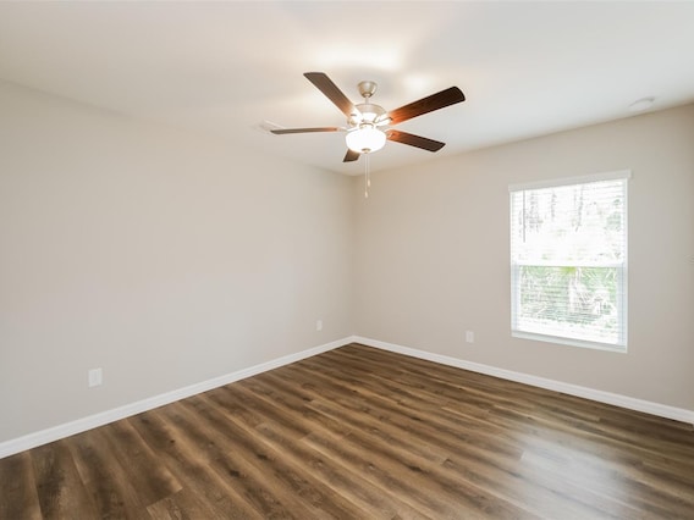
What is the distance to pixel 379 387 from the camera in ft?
11.2

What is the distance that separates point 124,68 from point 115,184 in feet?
3.26

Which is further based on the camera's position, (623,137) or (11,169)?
(623,137)

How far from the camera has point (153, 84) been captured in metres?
2.35

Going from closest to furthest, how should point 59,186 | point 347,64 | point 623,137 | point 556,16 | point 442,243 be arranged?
point 556,16 → point 347,64 → point 59,186 → point 623,137 → point 442,243

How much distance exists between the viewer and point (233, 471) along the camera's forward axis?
2103 mm

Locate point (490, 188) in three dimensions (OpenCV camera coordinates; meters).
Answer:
(1.60, -0.80, 3.74)

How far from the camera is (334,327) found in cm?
482

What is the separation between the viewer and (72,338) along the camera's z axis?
2541 mm

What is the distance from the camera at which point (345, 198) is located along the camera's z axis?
16.3 ft

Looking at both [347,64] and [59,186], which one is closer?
[347,64]

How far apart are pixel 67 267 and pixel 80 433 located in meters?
1.28

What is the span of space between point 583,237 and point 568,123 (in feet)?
3.48

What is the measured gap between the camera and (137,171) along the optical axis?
2889 mm

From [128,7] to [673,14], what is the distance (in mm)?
2726

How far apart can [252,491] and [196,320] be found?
1810 mm

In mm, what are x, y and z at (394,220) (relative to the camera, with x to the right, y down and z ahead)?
(649, -551, 4627)

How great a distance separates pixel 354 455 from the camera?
2.27m

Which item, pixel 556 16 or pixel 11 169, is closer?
pixel 556 16

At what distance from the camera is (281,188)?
407cm

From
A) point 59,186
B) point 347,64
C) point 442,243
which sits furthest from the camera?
point 442,243

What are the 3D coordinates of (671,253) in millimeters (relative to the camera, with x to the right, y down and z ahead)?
(2664, -56, 2782)

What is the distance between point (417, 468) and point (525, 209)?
9.00 ft
